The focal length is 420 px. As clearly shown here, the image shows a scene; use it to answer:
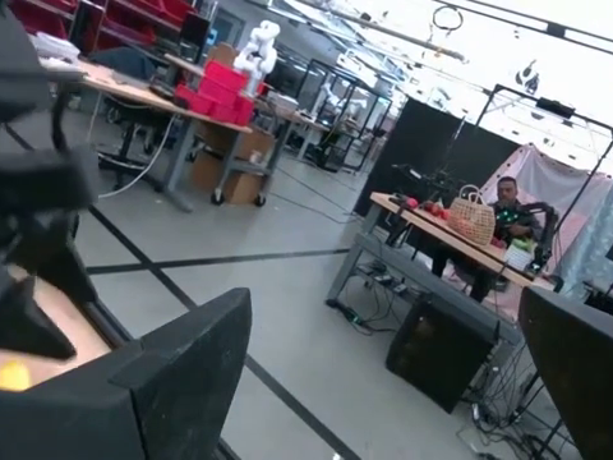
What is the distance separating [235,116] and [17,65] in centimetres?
300.6

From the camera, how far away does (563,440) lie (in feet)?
7.536

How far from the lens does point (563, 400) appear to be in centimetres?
8.3

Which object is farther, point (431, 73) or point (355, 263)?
point (431, 73)

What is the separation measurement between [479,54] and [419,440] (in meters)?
3.952

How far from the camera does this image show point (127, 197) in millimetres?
3053

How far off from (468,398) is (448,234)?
96.9cm

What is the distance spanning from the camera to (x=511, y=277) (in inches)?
85.91

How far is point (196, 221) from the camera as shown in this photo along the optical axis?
3.179m

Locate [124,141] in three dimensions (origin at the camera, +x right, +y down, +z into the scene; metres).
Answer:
(-1.377, -0.676, 3.271)

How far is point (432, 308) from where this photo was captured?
2276 mm

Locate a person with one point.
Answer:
[505, 196]

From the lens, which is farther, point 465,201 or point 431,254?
point 431,254

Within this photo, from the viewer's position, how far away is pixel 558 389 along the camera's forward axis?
0.085 metres

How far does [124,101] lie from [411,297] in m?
2.391

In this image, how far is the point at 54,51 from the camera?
2.383 m

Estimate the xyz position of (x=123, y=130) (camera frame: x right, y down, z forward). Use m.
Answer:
(-1.454, -0.791, 3.431)

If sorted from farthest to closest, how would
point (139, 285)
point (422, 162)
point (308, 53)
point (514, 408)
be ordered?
point (308, 53)
point (422, 162)
point (514, 408)
point (139, 285)
